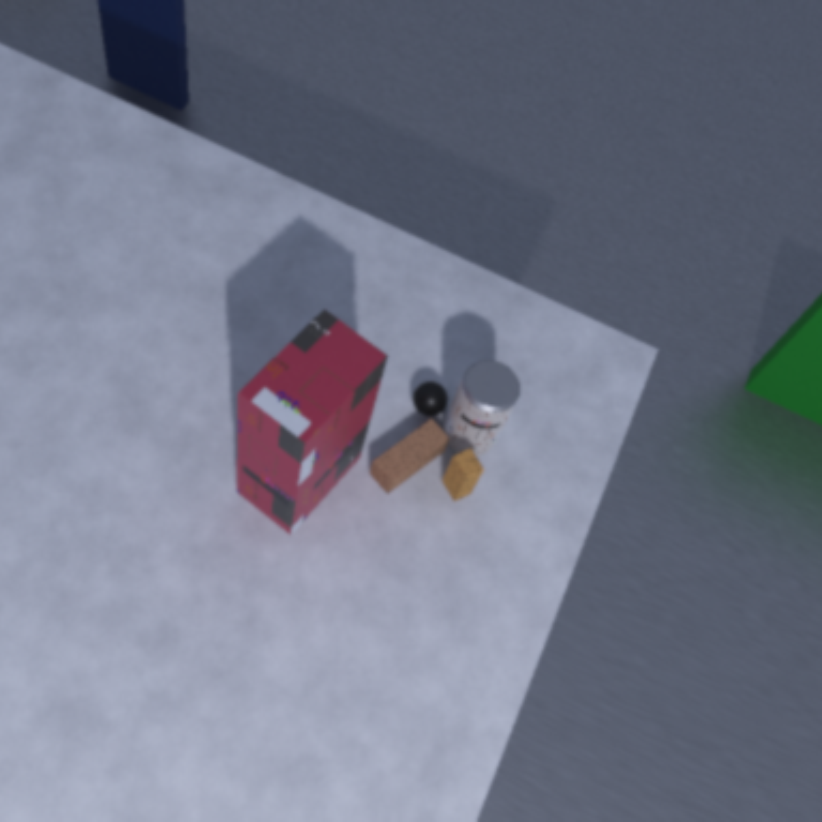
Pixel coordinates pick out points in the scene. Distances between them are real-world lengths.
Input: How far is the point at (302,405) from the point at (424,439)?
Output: ~0.260 metres
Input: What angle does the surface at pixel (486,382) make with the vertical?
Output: ~90°
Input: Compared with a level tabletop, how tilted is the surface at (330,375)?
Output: ~0°
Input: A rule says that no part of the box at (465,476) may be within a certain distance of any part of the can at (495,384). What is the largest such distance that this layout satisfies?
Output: ~0.023 metres
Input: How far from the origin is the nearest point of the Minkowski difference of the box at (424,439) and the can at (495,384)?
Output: ~0.008 metres
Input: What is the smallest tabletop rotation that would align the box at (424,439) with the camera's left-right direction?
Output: ~41°
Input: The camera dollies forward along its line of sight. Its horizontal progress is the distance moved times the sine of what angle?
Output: ~29°
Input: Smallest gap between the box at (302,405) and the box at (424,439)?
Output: ~0.020 metres
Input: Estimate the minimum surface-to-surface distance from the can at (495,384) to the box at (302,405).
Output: ~0.105 metres
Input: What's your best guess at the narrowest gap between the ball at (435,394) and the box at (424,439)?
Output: ~0.012 metres
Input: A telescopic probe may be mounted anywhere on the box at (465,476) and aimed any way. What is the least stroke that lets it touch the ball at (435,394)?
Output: ~0.072 metres
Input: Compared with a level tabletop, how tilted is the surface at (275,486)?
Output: ~90°
